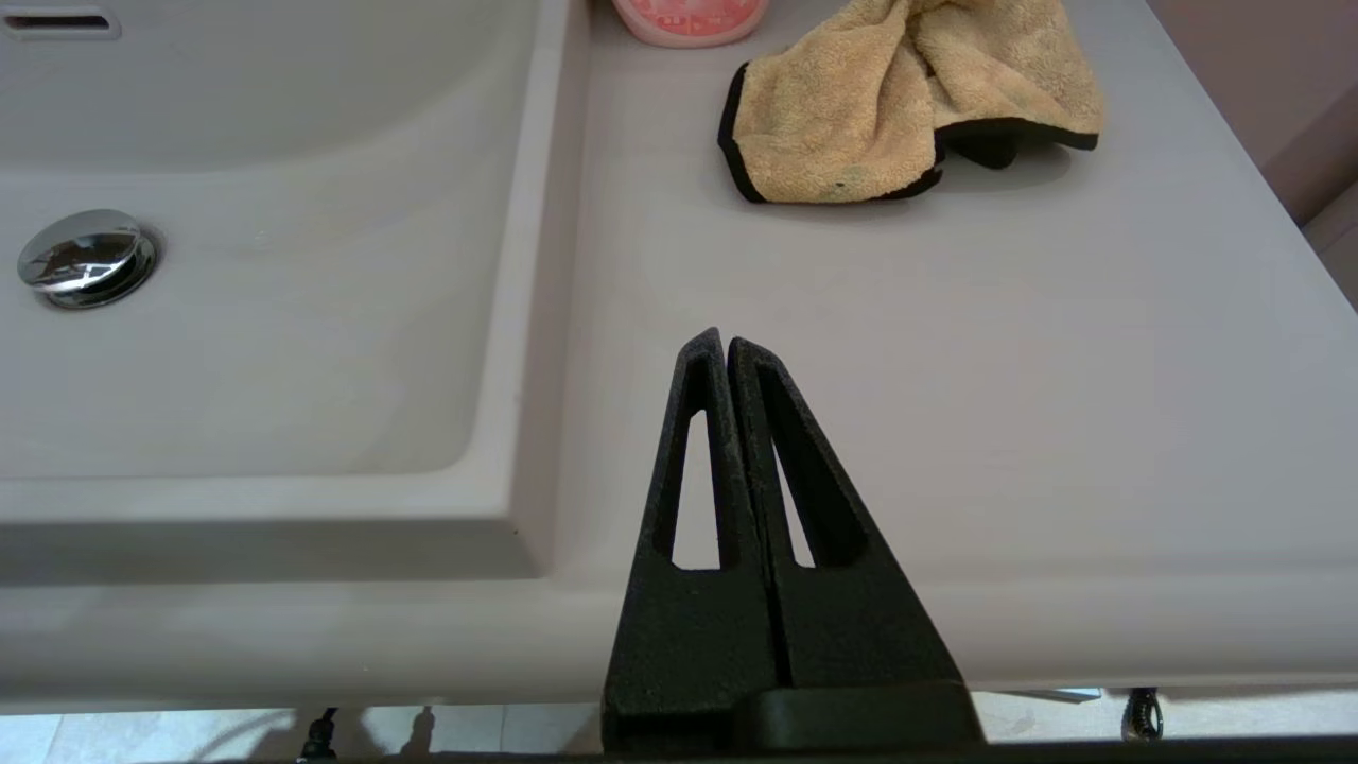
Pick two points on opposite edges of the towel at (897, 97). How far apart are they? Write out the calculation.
Physical size ~ 18.1 cm
Edges: (722, 113), (1095, 80)
Apparent size = sqrt((1095 - 722)**2 + (113 - 80)**2) = 374 px
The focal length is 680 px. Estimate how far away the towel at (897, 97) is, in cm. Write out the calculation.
Distance from the camera = focal length * physical size / apparent size = 680 * 18.1 / 374 = 32.9 cm
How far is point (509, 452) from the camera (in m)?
0.214
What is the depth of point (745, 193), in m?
0.332
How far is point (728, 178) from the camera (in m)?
0.346
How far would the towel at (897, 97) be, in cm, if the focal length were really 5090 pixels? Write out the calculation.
Distance from the camera = focal length * physical size / apparent size = 5090 * 18.1 / 374 = 246.3 cm
